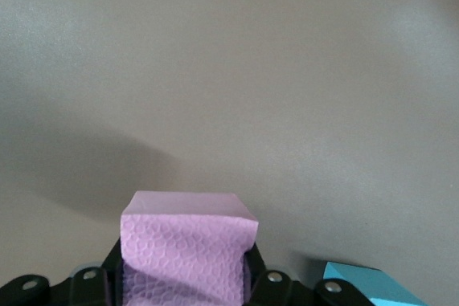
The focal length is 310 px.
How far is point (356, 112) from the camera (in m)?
0.287
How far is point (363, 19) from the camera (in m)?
0.282
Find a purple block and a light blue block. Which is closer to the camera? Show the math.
Purple block: at (186, 241), depth: about 12.6 cm
Light blue block: at (399, 304), depth: about 24.0 cm
Compare the depths: 12.6 < 24.0
Closer to the camera: purple block
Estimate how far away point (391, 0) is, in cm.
28.3
